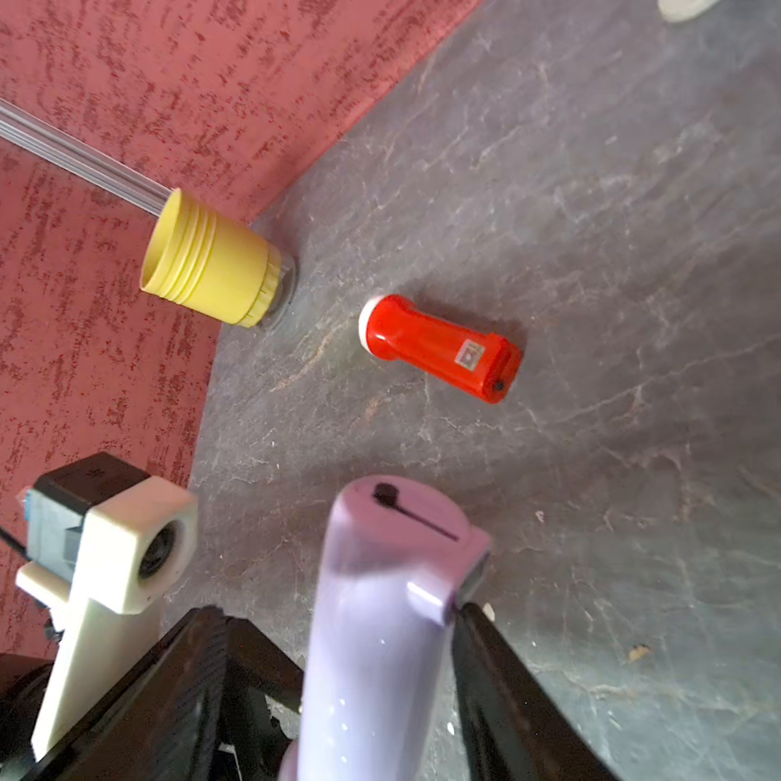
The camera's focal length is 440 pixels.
**Question:** Can you tell me the distance from the gripper's fingers to the red flashlight?
[A] 21 centimeters
[B] 40 centimeters
**Answer:** [A]

**Question:** Still short of the yellow cup after the jaws advance 100 centimeters straight ahead?
[A] No
[B] Yes
**Answer:** [A]

**Question:** Is the yellow cup sitting left or right of the fingertips?
[A] left
[B] right
**Answer:** [A]

